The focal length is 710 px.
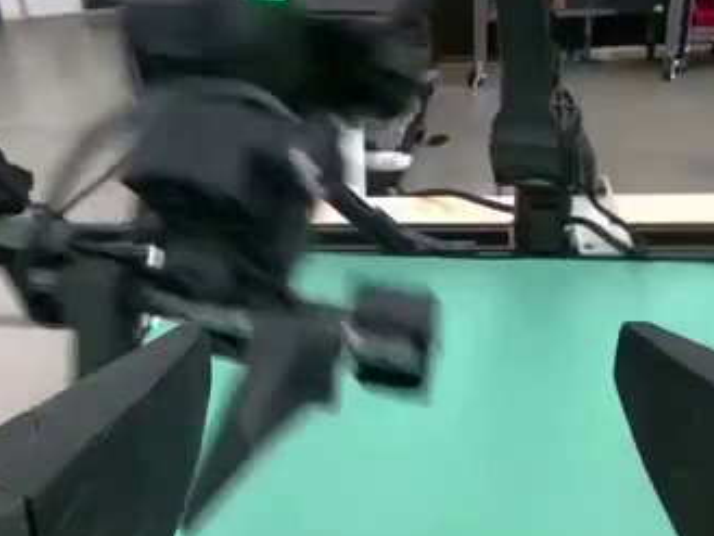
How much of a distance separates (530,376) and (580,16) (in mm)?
3907

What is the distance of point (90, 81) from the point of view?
426.9 centimetres

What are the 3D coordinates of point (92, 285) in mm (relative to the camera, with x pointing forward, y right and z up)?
(261, -99, -6)

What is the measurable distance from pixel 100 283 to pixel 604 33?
4263mm

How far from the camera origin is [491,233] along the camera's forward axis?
73.1 cm

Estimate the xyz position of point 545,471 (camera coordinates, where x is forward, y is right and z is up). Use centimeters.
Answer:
(45.8, 12.0, -13.0)

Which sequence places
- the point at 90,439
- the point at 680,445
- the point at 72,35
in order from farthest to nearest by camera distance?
1. the point at 72,35
2. the point at 680,445
3. the point at 90,439

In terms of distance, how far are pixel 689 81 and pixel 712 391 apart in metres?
4.073

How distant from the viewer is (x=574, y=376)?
53.2cm

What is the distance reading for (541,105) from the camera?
60.6cm

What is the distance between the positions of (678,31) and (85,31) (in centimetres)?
407.7

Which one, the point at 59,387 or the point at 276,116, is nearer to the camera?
the point at 276,116

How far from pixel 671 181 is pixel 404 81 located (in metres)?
2.645

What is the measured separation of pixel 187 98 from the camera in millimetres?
241

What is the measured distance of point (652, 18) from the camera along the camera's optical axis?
377.0 cm

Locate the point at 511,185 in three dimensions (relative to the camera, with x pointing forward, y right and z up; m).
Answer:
(0.665, 0.145, 0.078)

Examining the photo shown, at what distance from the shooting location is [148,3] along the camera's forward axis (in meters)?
0.237

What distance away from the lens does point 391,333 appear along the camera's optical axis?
26.0 cm

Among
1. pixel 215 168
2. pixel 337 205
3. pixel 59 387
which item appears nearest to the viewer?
pixel 215 168

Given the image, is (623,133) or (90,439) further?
(623,133)

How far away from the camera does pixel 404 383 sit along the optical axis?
0.920 feet

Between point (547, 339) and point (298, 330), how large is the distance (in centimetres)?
37.0
